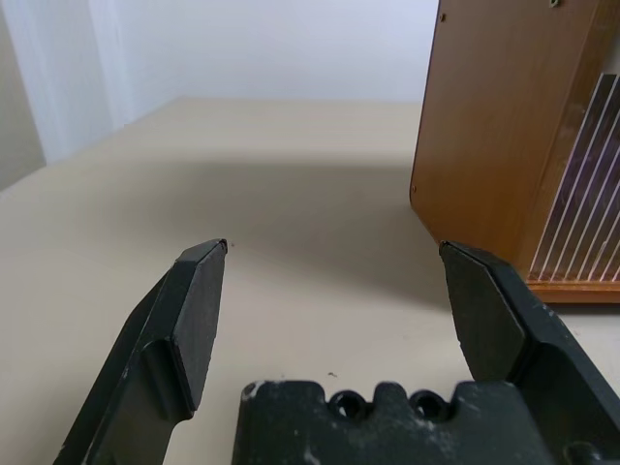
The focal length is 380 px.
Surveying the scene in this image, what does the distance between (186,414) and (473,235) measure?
0.195 metres

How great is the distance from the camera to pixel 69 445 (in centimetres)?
5.7

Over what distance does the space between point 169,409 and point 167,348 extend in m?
0.015

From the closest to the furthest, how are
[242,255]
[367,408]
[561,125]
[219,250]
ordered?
[367,408], [219,250], [561,125], [242,255]

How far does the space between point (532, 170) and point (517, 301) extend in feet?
0.407

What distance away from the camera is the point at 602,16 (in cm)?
13.8

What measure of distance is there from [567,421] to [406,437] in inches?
1.23

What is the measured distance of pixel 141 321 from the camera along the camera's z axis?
0.070 meters

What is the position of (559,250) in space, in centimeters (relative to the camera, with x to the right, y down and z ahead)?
(12.9, 0.8, 19.6)

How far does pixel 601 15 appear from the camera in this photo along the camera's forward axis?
5.42 inches

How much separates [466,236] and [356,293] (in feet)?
0.250

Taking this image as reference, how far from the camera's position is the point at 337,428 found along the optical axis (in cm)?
5.7

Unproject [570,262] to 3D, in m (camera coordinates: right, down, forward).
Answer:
(0.138, 0.015, 0.202)

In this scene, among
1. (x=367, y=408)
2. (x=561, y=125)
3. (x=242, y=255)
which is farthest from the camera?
(x=242, y=255)

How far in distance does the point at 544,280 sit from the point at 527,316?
0.529 feet

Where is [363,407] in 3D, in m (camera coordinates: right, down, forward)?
(0.009, 0.028, 0.062)

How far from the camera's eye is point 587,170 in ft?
0.563

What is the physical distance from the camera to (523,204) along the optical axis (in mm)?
181

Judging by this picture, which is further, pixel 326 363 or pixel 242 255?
pixel 242 255

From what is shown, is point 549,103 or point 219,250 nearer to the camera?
point 219,250

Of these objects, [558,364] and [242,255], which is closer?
[558,364]

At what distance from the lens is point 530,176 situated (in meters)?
0.176

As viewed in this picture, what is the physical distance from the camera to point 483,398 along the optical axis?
0.200ft
